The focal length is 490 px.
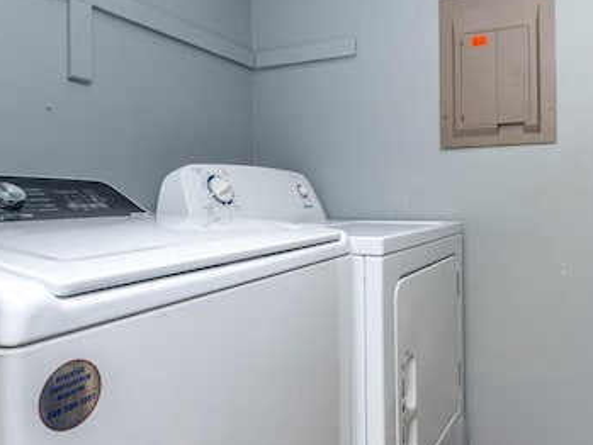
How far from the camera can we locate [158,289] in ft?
1.95

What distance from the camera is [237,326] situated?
711mm

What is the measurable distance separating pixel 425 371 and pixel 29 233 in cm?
100

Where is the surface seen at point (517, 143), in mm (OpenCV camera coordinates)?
(782, -280, 1630)

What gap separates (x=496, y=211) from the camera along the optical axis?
168 cm

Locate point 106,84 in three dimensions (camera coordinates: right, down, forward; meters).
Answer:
(-0.58, -0.43, 1.53)

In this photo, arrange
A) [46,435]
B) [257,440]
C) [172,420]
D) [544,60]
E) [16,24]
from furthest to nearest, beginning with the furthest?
[544,60], [16,24], [257,440], [172,420], [46,435]

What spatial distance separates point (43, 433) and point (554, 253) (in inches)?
61.9

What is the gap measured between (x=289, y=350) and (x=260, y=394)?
0.30 feet

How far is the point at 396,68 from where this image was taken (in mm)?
1831

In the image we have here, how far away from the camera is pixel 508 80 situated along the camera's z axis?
1621 millimetres

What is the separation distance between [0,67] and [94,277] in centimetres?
103

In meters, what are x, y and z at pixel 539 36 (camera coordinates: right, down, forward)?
(0.84, -0.64, 1.57)

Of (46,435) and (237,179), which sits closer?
(46,435)

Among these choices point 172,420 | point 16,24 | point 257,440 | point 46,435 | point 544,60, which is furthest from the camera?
point 544,60

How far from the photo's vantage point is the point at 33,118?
1.36 meters

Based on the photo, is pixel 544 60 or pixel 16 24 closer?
pixel 16 24

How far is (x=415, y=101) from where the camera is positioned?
1.80m

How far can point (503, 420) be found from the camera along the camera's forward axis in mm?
1706

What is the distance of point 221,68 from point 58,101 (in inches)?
28.6

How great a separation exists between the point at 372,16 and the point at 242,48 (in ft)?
1.87

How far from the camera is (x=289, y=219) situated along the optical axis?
5.62 ft

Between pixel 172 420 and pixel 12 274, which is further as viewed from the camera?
pixel 172 420
